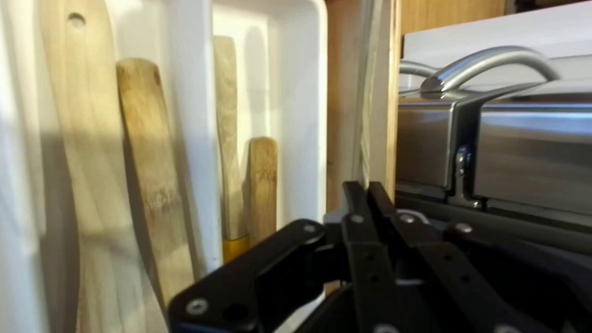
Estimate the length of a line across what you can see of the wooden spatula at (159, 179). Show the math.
Physical size ~ 2.1 cm
Edges: (139, 183), (176, 176)
Size in the image = sqrt((176 - 139)**2 + (183 - 176)**2) = 38 px
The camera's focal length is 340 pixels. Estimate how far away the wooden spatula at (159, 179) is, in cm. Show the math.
Distance from the camera = focal length * physical size / size in the image = 340 * 2.1 / 38 = 18.8 cm
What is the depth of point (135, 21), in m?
0.20
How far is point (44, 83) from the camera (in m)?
0.17
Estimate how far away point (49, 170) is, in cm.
17.5
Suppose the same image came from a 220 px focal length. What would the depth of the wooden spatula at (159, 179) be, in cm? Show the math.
Distance from the camera = focal length * physical size / size in the image = 220 * 2.1 / 38 = 12.2 cm
